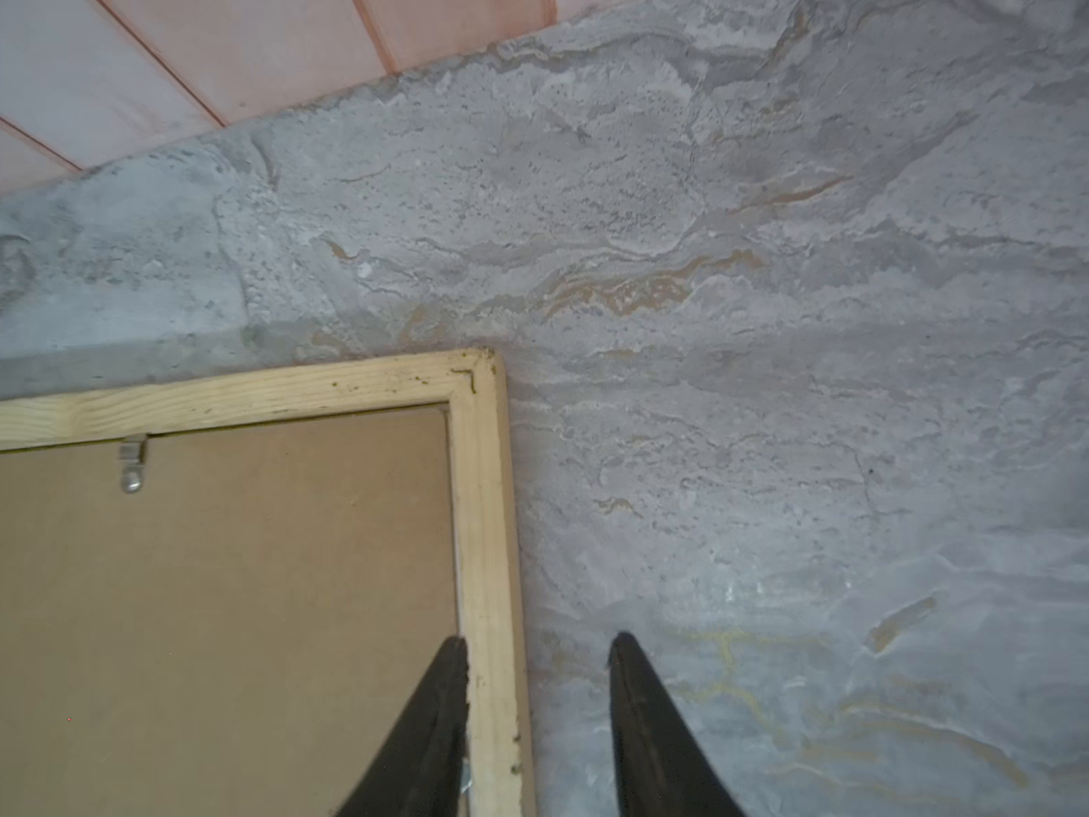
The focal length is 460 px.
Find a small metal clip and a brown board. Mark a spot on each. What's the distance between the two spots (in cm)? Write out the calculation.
Small metal clip: at (135, 444), depth ≈ 16.8 cm
Brown board: at (176, 648), depth ≈ 15.7 cm
Difference across the image ≈ 6.9 cm
Depth difference = 16.8 - 15.7 = 1.1 cm
Straight-line distance = √(difference across the image² + depth difference²) = √(6.9² + 1.1²) = 7.0 cm
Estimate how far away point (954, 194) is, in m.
0.151
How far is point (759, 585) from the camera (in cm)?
14.3
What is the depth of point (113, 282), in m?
0.180
